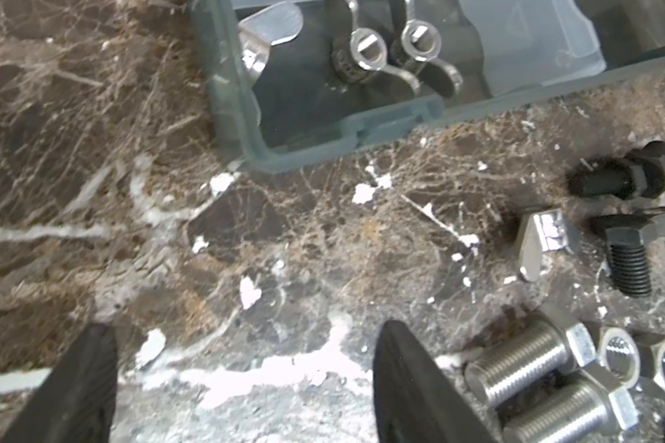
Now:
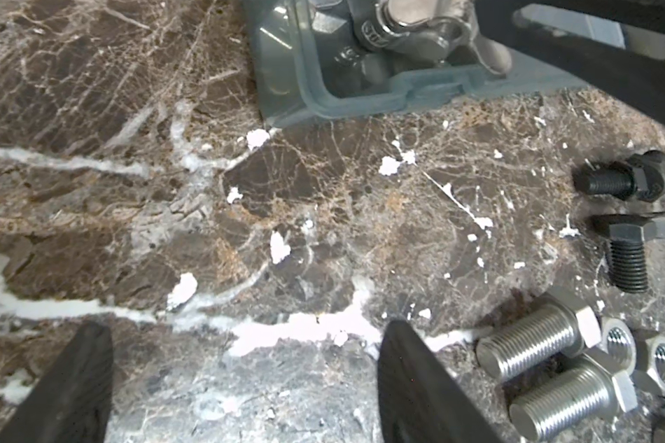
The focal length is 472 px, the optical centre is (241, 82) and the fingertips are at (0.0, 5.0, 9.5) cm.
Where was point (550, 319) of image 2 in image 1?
[540, 338]
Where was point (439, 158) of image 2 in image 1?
[417, 178]
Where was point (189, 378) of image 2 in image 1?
[162, 435]
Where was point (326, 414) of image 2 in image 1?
out of view
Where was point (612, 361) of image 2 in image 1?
[609, 377]
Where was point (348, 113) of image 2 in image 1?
[292, 165]
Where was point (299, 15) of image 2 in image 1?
[237, 71]
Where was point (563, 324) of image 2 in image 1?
[554, 342]
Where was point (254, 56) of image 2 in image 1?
[212, 100]
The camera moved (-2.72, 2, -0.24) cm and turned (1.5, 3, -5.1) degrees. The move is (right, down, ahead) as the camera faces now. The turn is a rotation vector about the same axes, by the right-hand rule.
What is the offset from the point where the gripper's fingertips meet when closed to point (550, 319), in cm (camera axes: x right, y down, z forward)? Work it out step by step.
Match in image 1: (540, 338)
Lens distortion: small
Corrected for the turn = (540, 338) rotated by (-1.5, -3, 5.1) degrees = (487, 371)
Parallax in x = 487 - 550 = -63 px
Pixels from centre = 487 - 241 = 246 px
Depth = (focal length * move right - pixels from centre * move ahead) / parallax = (472 * (-2.72) - 246 * (-0.24)) / (-63) = (-1283.84 - (-59.04)) / (-63) = -1224.8 / (-63) = 19.4 cm
Right of the camera ≈ 12.7 cm
Down from the camera ≈ 9.2 cm
Offset = (right, down, depth) - fingertips = (12.7, 9.2, 19.4) - (0.0, 5.0, 9.5) = (12.7, 4.2, 9.9) cm
If I closed now, would that point be between the fingertips? no
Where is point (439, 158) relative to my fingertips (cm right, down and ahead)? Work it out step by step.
Match in image 1: (417, 178)
Lens distortion: small
Corrected for the turn = (417, 178) rotated by (-1.5, -3, 5.1) degrees = (381, 203)
Parallax in x = 381 - 439 = -58 px
Pixels from centre = 381 - 241 = 140 px
Depth = (focal length * move right - pixels from centre * move ahead) / parallax = (472 * (-2.72) - 140 * (-0.24)) / (-58) = (-1283.84 - (-33.6)) / (-58) = -1250.24 / (-58) = 21.6 cm
Right of the camera ≈ 9.1 cm
Down from the camera ≈ 3.3 cm
Offset = (right, down, depth) - fingertips = (9.1, 3.3, 21.6) - (0.0, 5.0, 9.5) = (9.1, -1.7, 12.1) cm
If I closed now, would that point be between the fingertips? no
